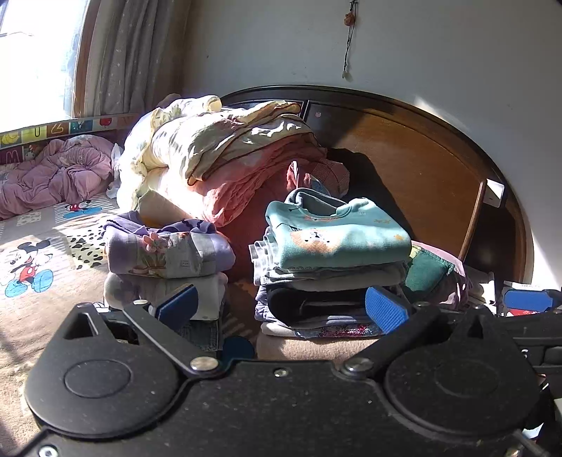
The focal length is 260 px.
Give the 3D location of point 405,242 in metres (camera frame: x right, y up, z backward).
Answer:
(0.180, -0.023, -0.356)

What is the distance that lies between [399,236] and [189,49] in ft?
6.147

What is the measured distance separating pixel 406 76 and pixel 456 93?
7.82 inches

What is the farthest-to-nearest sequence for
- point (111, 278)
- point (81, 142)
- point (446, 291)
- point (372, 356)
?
point (81, 142)
point (446, 291)
point (111, 278)
point (372, 356)

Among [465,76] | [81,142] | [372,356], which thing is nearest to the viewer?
[372,356]

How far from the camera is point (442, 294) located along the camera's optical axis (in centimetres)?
56.0

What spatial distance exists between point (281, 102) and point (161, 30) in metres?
1.274

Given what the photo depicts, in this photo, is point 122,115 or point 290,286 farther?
point 122,115

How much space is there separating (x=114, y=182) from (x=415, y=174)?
135.8cm

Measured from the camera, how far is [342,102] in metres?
0.908

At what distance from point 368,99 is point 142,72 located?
1.427 meters

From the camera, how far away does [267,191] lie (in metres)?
0.688

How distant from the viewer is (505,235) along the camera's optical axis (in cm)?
66.9

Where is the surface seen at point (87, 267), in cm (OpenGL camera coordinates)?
(-55.3, -11.6, -58.6)

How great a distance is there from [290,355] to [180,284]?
20.7 cm

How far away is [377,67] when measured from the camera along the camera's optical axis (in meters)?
0.836

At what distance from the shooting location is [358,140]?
2.877 ft

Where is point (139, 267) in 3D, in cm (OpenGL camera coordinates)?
(-21.7, -6.2, -35.2)

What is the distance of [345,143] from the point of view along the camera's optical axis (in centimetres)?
90.6

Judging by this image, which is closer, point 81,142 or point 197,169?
point 197,169

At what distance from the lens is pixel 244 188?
2.168 ft

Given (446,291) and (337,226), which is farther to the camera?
(446,291)

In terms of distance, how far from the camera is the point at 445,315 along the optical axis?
3.17 inches
